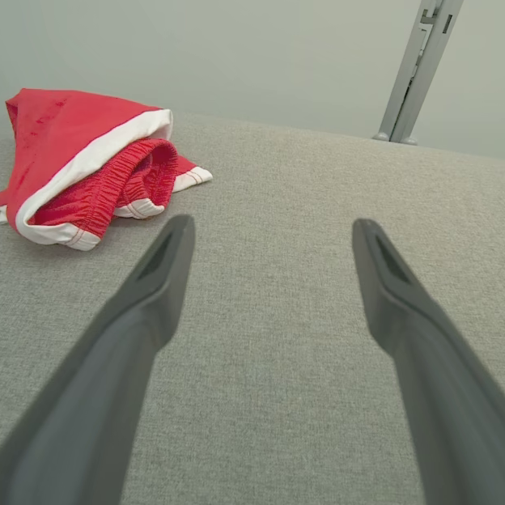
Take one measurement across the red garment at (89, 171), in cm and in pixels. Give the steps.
True size ≈ 15.1 cm
Edge pixels: (15, 163), (200, 183)
Size in pixels = √((200 - 15)² + (183 - 163)²) = 186 px
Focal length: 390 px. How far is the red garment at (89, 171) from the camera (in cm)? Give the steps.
Distance from the camera = focal length · true size / size in pixels = 390 · 15.1 / 186 = 31.7 cm
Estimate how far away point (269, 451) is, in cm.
20.6
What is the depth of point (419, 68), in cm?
81.4
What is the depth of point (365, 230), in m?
0.10
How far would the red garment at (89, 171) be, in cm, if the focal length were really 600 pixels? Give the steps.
Distance from the camera = focal length · true size / size in pixels = 600 · 15.1 / 186 = 48.7 cm
